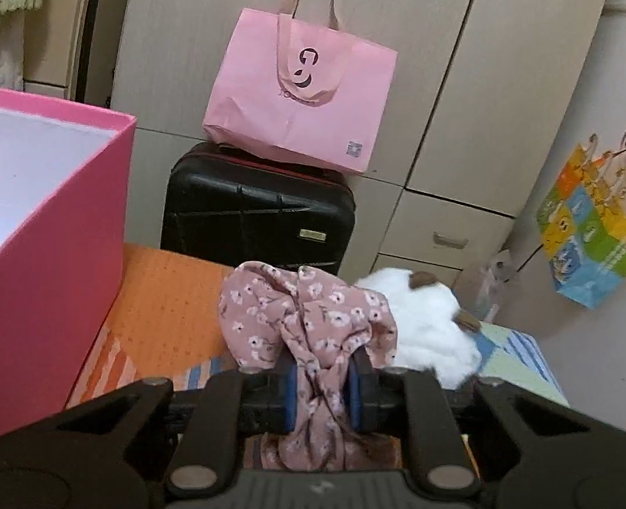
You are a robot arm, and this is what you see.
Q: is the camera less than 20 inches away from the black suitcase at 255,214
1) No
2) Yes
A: 1
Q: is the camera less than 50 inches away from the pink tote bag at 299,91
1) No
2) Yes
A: 2
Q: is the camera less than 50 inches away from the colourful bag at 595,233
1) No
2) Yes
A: 2
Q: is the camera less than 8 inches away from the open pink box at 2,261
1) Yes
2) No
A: 1
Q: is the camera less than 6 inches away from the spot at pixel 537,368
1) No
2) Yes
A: 1
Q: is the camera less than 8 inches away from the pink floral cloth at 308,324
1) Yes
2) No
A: 1
